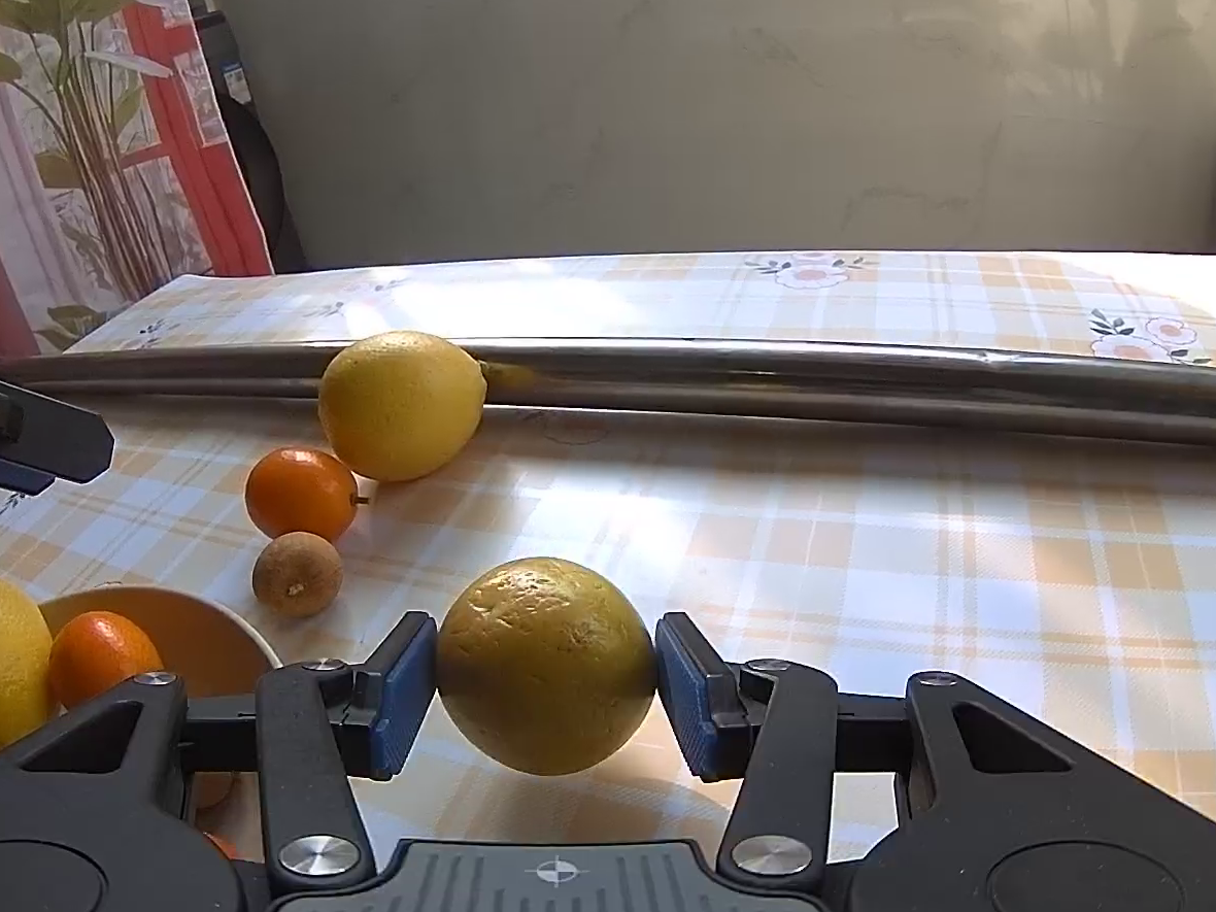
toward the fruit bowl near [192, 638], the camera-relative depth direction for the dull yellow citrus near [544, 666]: farther
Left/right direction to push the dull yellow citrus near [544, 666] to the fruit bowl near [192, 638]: left.
